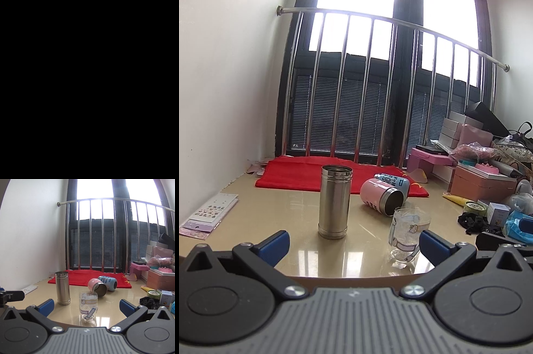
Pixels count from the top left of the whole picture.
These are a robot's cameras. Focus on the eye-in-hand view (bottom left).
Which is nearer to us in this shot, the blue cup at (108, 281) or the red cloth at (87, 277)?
The blue cup is closest.
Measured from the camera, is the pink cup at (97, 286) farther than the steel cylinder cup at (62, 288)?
yes
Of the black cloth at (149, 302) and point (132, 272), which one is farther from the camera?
Point (132, 272) is further.
